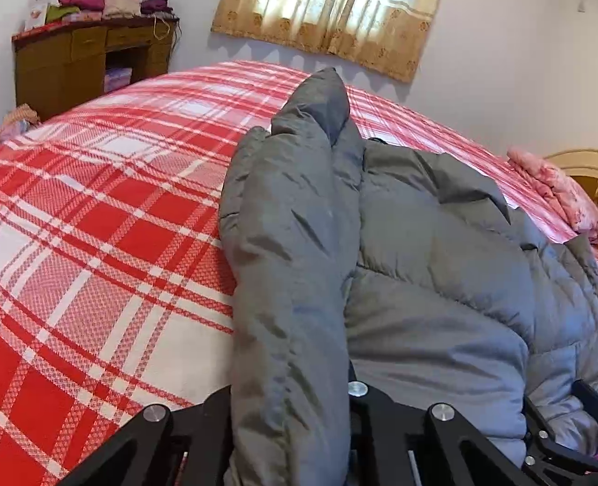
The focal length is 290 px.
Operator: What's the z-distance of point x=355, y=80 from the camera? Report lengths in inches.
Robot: 74.5 inches
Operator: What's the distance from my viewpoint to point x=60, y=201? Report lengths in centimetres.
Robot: 16.6 centimetres
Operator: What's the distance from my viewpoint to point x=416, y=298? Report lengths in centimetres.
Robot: 13.5 centimetres
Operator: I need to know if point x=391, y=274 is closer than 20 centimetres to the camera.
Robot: Yes
